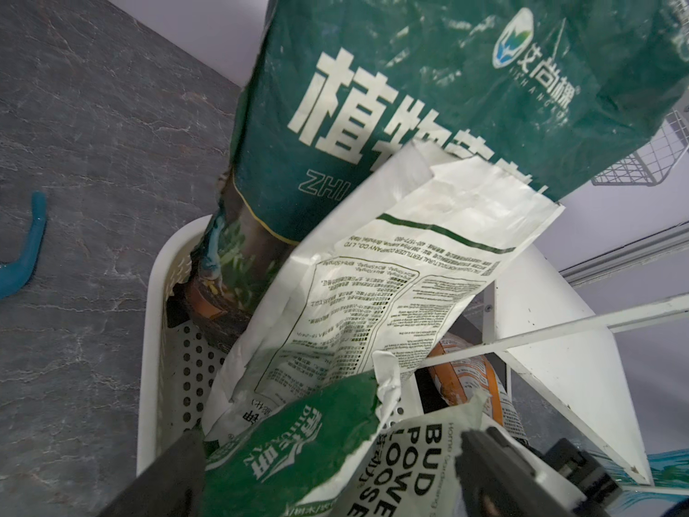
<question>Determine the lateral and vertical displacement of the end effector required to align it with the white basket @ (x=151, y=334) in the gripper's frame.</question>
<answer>0.116 m left, 0.038 m down</answer>
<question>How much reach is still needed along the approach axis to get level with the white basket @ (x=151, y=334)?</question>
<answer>about 0.101 m</answer>
